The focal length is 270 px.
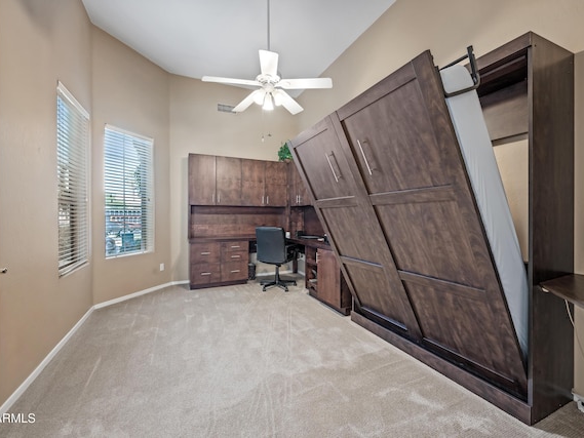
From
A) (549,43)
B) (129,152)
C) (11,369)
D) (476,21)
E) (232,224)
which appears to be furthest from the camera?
(232,224)

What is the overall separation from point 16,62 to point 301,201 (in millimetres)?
3620

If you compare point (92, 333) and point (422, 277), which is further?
point (92, 333)

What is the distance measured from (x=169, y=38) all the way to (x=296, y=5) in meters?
1.77

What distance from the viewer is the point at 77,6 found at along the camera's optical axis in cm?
283

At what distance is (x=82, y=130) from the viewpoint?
3031 millimetres

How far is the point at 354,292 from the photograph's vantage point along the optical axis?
287 cm

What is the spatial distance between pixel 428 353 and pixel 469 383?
330 millimetres

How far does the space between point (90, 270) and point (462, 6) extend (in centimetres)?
470

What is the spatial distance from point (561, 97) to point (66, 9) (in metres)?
4.10

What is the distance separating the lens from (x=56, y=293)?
7.74 feet

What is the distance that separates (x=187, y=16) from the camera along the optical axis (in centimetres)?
313

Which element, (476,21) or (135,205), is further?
(135,205)

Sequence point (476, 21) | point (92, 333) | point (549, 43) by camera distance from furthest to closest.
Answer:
point (92, 333) > point (476, 21) > point (549, 43)

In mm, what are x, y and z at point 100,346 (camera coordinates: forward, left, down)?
(2425, 1760, 1167)

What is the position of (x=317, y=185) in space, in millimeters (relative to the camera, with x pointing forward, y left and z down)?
(2439, -235, -310)

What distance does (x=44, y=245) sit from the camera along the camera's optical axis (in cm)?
217

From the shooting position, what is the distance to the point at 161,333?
268 cm

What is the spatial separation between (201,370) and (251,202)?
10.2ft

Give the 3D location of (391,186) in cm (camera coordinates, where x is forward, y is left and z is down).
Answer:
(174, -65, -21)

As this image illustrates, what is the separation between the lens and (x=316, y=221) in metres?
4.78

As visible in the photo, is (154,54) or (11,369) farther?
(154,54)

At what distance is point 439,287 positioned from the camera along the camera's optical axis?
1.79 metres
